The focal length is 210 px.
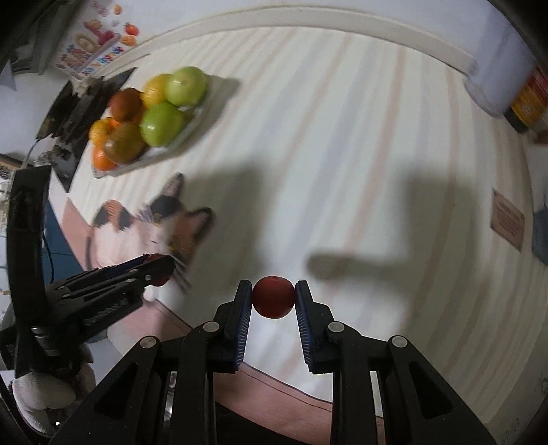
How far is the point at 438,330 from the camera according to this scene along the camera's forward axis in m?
0.145

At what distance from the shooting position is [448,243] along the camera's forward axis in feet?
0.505

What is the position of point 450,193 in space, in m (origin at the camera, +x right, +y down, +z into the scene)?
(0.184, -0.041, 0.157)

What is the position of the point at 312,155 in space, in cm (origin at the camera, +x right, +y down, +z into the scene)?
(4.0, -7.8, 20.1)

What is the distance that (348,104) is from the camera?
0.197 metres

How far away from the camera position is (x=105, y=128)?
248 mm

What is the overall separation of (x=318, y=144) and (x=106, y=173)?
33.4cm

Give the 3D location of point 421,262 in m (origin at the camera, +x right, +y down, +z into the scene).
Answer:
(0.140, 0.028, 0.161)

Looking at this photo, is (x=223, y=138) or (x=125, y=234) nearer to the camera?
(x=223, y=138)

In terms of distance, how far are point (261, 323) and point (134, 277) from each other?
124 millimetres

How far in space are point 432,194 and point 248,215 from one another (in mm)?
189

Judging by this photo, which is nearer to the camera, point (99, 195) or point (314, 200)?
point (314, 200)

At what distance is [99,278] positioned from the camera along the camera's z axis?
5.64 inches

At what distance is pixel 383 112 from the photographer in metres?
0.185

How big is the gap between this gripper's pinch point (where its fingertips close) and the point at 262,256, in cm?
7.4

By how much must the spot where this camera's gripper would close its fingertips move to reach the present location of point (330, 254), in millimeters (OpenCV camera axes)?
(52, -17, 56)

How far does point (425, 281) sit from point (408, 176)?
0.340 feet

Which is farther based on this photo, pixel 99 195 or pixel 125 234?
pixel 99 195

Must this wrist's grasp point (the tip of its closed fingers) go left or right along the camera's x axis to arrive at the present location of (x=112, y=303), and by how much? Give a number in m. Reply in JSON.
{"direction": "left", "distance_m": 0.095}

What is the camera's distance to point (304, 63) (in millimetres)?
220

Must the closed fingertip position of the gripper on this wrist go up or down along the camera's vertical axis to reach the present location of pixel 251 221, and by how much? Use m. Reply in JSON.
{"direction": "up", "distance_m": 0.048}

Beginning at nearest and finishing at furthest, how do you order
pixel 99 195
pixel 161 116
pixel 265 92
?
pixel 161 116 → pixel 265 92 → pixel 99 195

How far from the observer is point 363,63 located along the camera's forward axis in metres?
0.197

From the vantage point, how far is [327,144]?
198mm

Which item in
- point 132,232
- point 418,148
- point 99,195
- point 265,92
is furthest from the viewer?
point 99,195

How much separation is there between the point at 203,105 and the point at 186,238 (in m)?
0.166

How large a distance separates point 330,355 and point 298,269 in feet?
0.408
